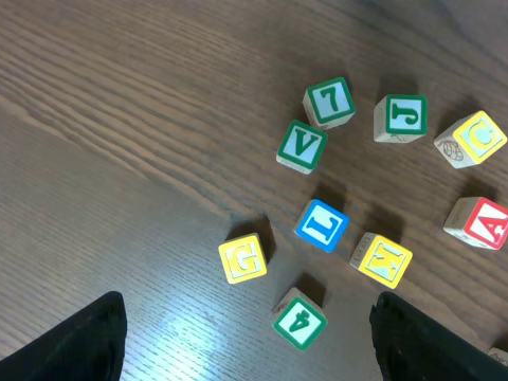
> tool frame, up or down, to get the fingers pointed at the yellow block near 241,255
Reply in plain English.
It's down in the gripper's frame.
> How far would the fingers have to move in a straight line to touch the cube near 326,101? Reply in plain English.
It's 20.1cm.
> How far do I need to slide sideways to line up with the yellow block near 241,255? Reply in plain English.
Around 0.2cm to the left.
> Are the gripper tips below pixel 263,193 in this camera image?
Yes.
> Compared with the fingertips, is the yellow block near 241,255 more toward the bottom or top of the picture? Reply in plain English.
The yellow block near 241,255 is closer to the top edge than the fingertips.
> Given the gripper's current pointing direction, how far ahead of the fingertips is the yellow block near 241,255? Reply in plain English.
The yellow block near 241,255 is 13.7cm ahead.
